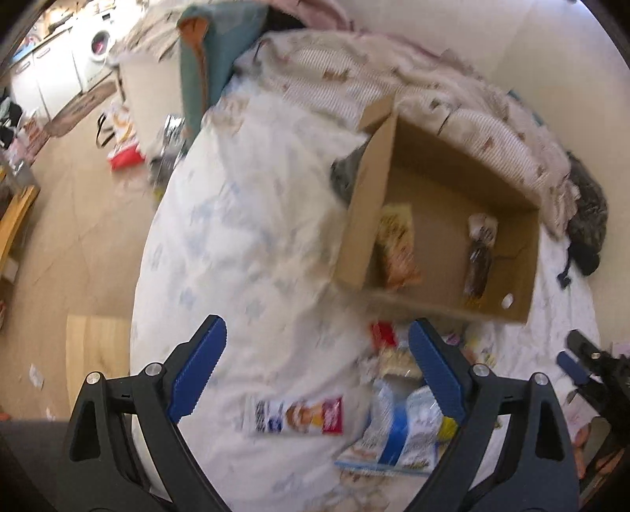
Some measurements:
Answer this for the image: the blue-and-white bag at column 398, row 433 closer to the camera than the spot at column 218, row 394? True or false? true
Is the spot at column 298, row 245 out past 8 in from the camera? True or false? true
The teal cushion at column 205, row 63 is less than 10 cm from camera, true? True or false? false
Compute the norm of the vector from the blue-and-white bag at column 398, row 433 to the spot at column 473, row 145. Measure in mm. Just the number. 540
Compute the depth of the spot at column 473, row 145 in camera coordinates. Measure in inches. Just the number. 16
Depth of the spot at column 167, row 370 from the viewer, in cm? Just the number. 7
